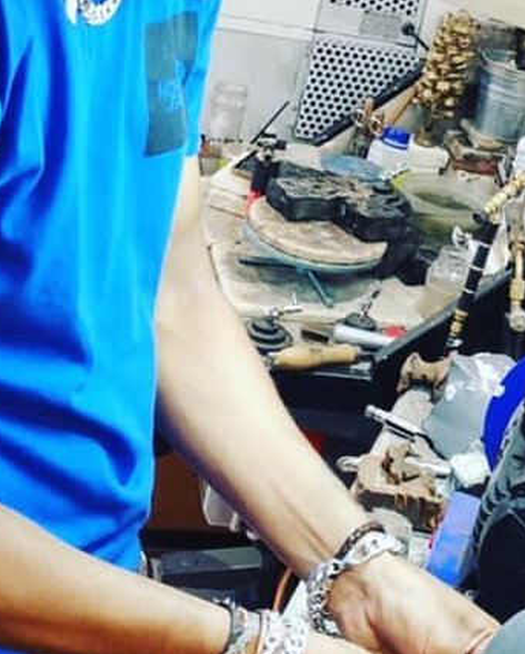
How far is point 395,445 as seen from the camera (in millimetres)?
1565

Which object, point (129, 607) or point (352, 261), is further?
point (352, 261)

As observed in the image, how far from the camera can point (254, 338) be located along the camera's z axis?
6.02 feet

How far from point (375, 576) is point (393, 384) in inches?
32.1

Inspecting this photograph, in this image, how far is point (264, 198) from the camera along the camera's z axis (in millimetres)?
2148

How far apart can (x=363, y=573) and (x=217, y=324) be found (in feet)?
0.89

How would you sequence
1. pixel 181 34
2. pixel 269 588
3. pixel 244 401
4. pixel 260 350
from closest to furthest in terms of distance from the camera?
pixel 181 34 < pixel 244 401 < pixel 260 350 < pixel 269 588

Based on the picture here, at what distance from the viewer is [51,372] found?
0.85 m

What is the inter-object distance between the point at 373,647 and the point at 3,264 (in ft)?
1.62

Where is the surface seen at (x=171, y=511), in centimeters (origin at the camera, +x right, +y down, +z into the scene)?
(-19, 38, 250)

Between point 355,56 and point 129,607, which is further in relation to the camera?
point 355,56

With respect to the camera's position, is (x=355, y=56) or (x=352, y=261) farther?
(x=355, y=56)

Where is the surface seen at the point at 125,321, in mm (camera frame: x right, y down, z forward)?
(-105, -5, 915)

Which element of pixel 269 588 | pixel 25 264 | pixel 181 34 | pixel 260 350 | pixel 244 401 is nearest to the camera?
pixel 25 264

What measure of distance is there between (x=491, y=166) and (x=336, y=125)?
0.37 meters

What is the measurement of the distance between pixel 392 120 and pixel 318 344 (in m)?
0.87

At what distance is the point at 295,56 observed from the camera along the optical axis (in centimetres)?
260

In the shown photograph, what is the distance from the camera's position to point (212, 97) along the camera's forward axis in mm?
2632

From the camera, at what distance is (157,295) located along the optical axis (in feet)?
3.56

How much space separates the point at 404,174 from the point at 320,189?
0.28 meters

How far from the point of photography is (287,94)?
264 centimetres

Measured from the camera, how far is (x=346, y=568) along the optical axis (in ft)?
3.49

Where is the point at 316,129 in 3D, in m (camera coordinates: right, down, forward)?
(0.12, -0.44, 2.60)
